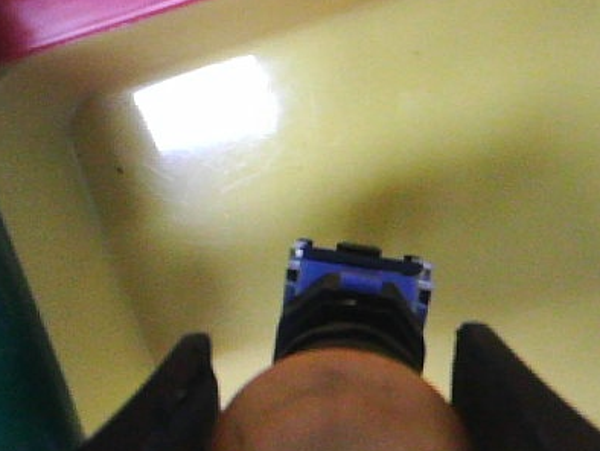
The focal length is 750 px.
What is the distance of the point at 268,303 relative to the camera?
20.2cm

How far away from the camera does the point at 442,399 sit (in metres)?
0.12

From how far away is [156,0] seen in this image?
156 mm

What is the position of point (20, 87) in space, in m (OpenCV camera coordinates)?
(-0.060, -0.030, 0.164)

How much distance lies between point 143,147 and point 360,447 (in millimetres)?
108

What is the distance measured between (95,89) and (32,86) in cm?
2.1

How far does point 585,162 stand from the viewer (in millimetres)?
190

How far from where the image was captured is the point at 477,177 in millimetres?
192

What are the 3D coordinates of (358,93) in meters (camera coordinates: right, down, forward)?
(0.015, -0.033, 0.188)

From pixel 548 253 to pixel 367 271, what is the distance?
2.40 inches

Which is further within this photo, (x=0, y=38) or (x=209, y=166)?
(x=209, y=166)

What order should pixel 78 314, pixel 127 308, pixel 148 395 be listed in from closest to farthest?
pixel 148 395 < pixel 78 314 < pixel 127 308

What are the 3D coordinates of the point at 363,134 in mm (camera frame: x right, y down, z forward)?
(16, -23, 191)

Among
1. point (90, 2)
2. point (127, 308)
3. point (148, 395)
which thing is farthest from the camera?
point (127, 308)

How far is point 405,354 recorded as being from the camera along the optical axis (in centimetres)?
13.5

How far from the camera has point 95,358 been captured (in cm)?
18.6

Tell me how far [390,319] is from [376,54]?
0.240ft

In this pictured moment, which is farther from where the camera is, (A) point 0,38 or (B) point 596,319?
(B) point 596,319

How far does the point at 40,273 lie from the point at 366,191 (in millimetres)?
81

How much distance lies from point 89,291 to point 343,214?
0.219 ft

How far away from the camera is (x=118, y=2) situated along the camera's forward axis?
0.16 m

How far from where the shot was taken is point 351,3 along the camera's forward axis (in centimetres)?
17.9
